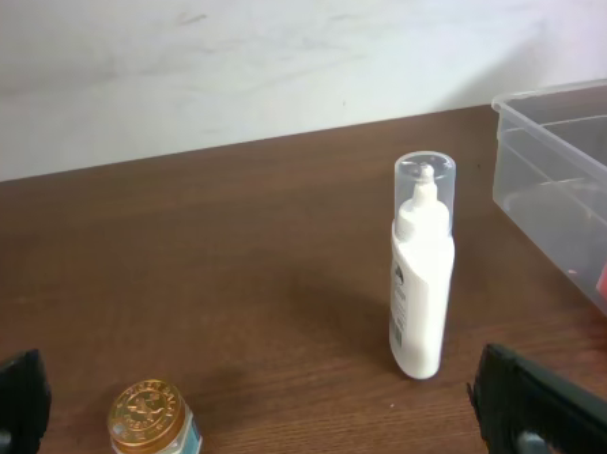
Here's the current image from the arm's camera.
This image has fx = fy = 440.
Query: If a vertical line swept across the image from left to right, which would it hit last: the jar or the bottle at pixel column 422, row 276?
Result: the bottle
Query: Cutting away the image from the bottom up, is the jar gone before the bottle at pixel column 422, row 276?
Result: yes
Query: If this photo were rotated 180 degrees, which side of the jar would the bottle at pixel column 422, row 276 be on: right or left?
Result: left
